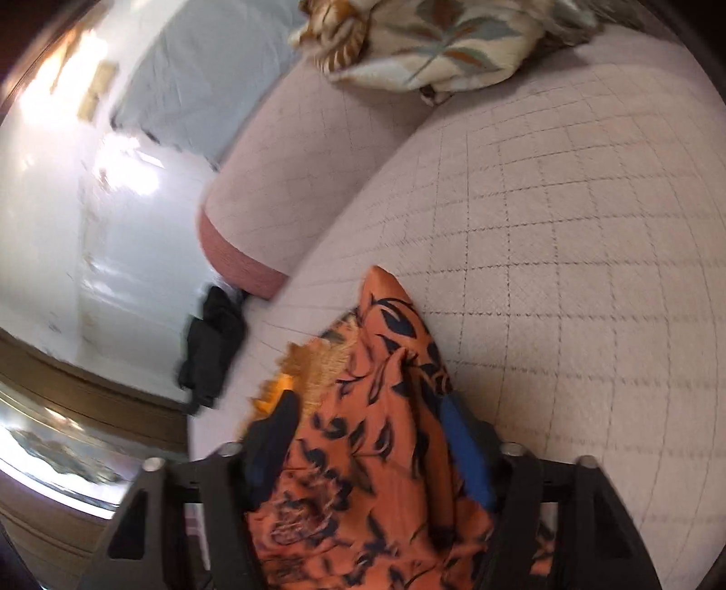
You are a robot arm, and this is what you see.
Q: distance from camera to the point at [219, 410]?
A: 50.1 cm from the camera.
Q: is the point at [208, 260] further away than 23 cm from cam
A: yes
Q: At what distance from the camera does the point at [142, 414] appear?
A: 84.0 cm or so.
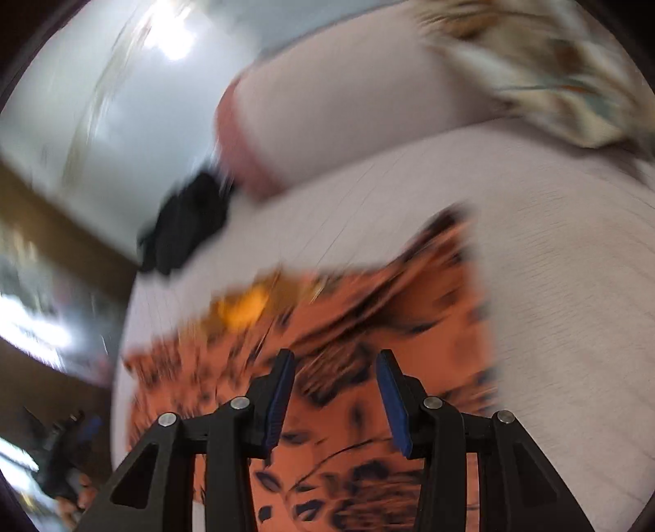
Q: distance from camera to the point at [264, 189]?
A: 38.1 cm from the camera.
Q: is the point at [363, 104] further away than 40 cm from cam
A: no
Q: At what distance from the camera does the point at [450, 180] appear?
A: 23.2 cm or so.
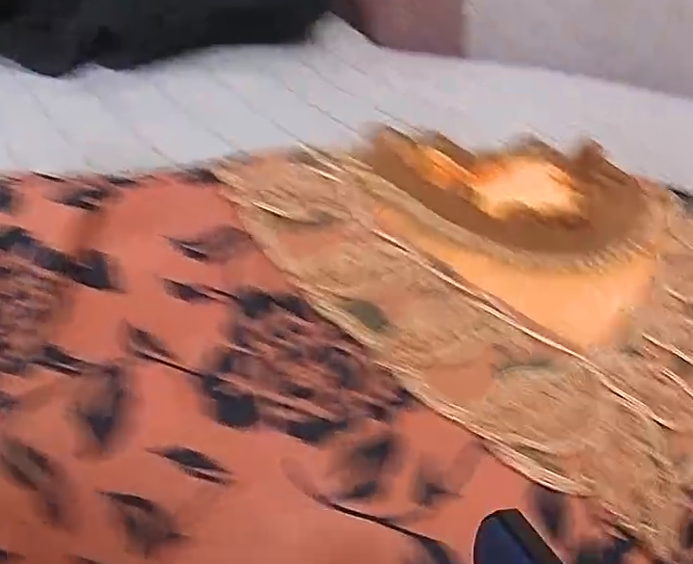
Q: distance from camera to the point at [569, 19]?
A: 44.5 cm from the camera.
Q: is the point at [448, 405] further away than 9 cm from cam
A: yes
Q: At what distance from the camera does the point at [567, 379] appear?
A: 22.3 cm or so.
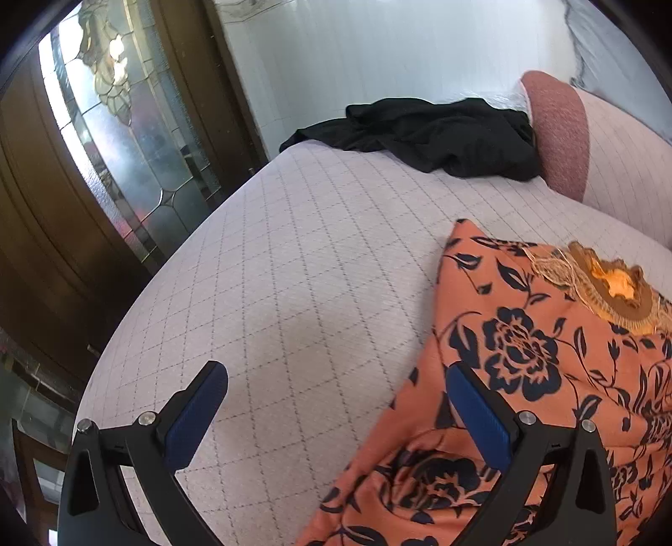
Q: distance from camera to the point at [401, 316]?
A: 19.9 cm from the camera.
Q: is the point at [342, 363] further away than 8 cm from cam
A: yes
Q: At what distance from the camera does the point at [492, 254] appear?
A: 19.4 cm or so.
